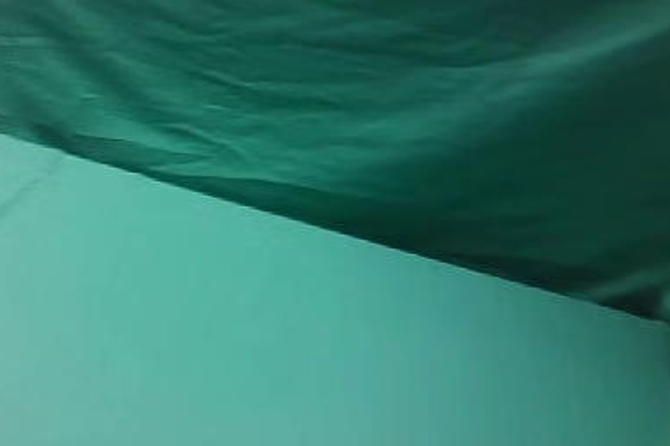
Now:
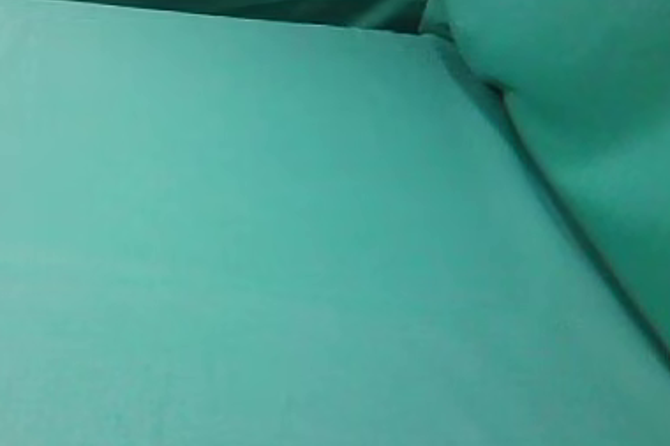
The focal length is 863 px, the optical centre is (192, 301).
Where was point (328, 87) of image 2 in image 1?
[548, 377]
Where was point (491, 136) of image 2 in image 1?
out of view
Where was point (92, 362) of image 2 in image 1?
out of view
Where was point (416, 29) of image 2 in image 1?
[651, 311]
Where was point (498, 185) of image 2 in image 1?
out of view
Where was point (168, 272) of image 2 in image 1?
out of view
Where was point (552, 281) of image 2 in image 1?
out of view
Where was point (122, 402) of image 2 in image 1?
out of view
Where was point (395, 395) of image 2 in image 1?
out of view
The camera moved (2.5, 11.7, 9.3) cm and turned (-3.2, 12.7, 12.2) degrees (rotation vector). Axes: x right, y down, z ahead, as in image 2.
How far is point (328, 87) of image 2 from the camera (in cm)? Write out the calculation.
Match in image 1: (548, 377)
Lens distortion: small
With the camera's turn undone = (548, 377) rotated by (3.2, -12.7, -12.2) degrees = (343, 273)
Parallax in y = 273 - 87 = 186 px
Pixels from centre = 273 - 301 = -28 px
Depth = (focal length * move down - pixels from centre * move ahead) / parallax = (863 * 11.7 - (-28) * 9.3) / 186 = (10097.1 - (-260.4)) / 186 = 10357.5 / 186 = 55.7 cm
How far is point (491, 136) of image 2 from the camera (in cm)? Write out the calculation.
Match in image 1: out of view, so can't triangulate
Depth by eye ~ 51.5 cm
